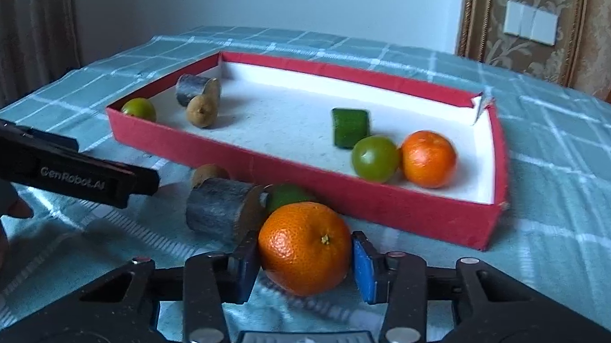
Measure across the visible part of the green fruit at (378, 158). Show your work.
Real span ≈ 3.3 cm
Edges: (351, 152), (398, 163)
Apparent span = √((398 − 351)² + (163 − 152)²) = 48 px
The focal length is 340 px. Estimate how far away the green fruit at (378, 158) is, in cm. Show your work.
Distance from the camera = focal length × real span ÷ apparent span = 340 × 3.3 ÷ 48 = 23.4 cm
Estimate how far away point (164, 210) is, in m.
0.204
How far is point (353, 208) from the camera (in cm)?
20.0
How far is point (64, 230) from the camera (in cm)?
17.7
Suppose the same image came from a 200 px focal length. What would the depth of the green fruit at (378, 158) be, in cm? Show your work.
Distance from the camera = focal length × real span ÷ apparent span = 200 × 3.3 ÷ 48 = 13.8 cm
